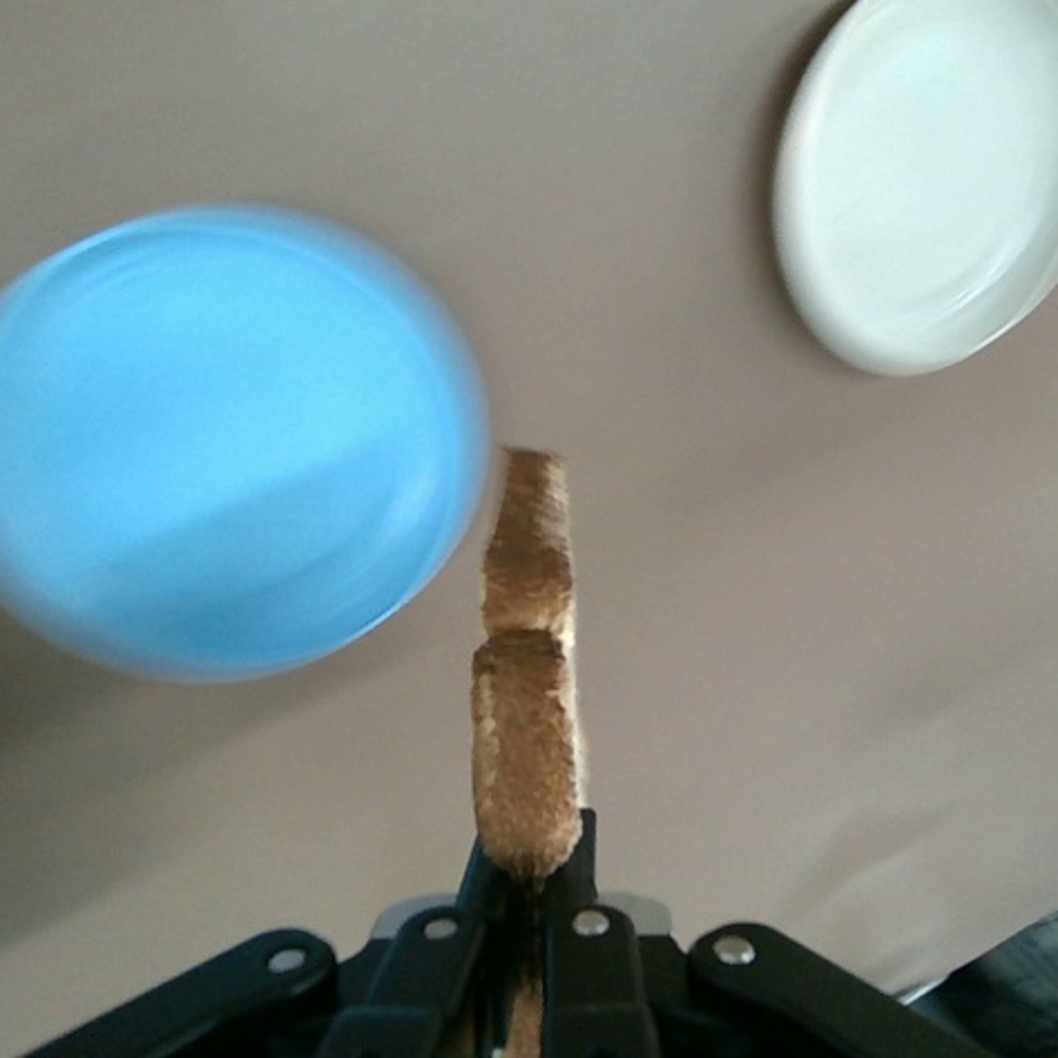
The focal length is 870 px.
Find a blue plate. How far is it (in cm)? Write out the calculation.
Location: (213, 427)
Endpoints: (104, 233), (316, 656)
Size in pixels = sqrt((316 - 104)**2 + (656 - 233)**2) = 473 px
Actual size ~ 19.9 cm
Distance = focal length * actual size / size in pixels = 870 * 19.9 / 473 = 36.6 cm
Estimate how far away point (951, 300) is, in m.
0.480
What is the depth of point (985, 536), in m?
0.577
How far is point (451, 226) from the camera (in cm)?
37.9
